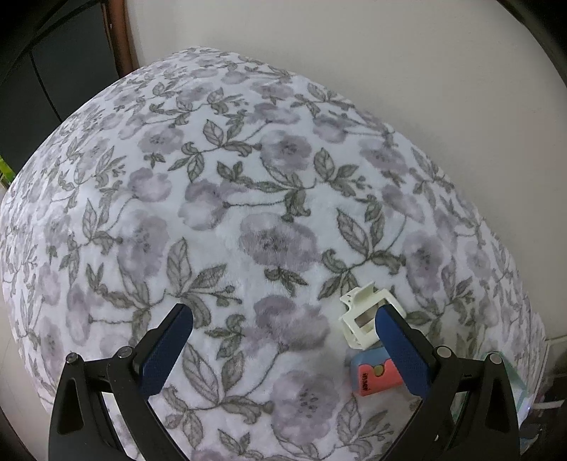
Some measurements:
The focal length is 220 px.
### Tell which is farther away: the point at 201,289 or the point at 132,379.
The point at 201,289.

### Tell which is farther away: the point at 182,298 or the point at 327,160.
The point at 327,160.

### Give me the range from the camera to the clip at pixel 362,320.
Around 15.9 centimeters.

